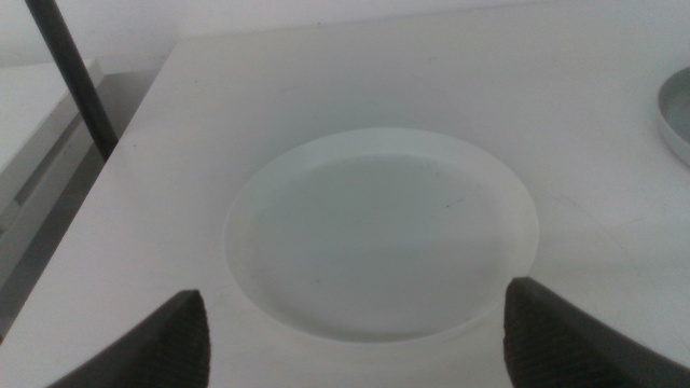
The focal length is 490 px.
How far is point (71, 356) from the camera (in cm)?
25.8
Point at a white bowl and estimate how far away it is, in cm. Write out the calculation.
Position in the image: (383, 233)
Endpoints: (224, 235), (537, 235)
Apparent span = 537 − 224 = 313 px
True span ≈ 18.5 cm
Depth = focal length × true span / apparent span = 490 × 18.5 / 313 = 29.0 cm
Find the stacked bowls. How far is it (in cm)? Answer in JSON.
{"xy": [677, 107], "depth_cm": 38.6}
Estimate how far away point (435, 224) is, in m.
0.308
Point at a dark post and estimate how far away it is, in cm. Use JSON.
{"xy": [72, 74], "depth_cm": 38.7}
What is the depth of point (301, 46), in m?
0.565
